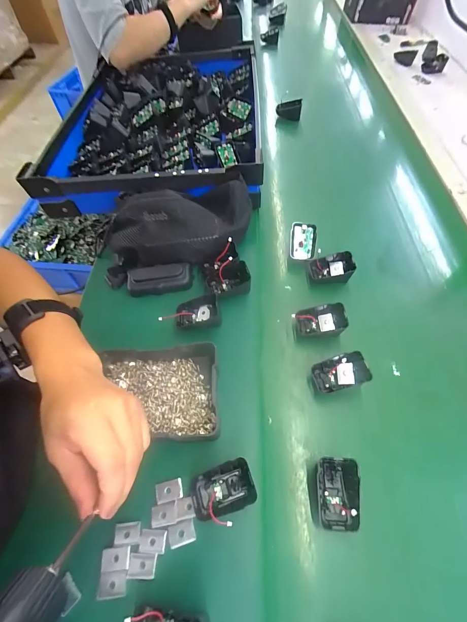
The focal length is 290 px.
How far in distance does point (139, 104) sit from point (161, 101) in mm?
53

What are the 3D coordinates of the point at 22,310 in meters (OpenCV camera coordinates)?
(-0.220, -0.001, 0.303)

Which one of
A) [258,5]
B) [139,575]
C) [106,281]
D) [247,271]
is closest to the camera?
[139,575]

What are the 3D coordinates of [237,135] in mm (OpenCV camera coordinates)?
(10, -406, 675)

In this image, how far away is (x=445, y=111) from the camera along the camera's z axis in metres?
0.871

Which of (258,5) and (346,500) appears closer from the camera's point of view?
(346,500)

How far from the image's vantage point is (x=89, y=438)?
20.8 cm

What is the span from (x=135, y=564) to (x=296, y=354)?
30.7cm

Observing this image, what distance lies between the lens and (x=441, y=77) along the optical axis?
34.84 inches

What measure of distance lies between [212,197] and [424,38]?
1.147m

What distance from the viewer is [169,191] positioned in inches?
20.33

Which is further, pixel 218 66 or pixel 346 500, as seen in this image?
pixel 218 66

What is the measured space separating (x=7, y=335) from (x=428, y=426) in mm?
537

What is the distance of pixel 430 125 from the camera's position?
0.922m

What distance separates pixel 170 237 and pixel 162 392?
248 mm

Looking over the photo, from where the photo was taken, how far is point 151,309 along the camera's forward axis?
475 millimetres

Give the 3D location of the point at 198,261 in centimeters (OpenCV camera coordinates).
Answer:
(-5.9, -8.4, 49.6)

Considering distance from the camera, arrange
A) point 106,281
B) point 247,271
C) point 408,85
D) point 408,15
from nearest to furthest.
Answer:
point 247,271
point 106,281
point 408,85
point 408,15

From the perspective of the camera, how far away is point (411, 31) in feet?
3.728

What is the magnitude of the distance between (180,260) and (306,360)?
26.0 cm

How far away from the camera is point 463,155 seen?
0.710m

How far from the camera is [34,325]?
0.976ft

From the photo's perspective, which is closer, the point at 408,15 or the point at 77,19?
the point at 77,19
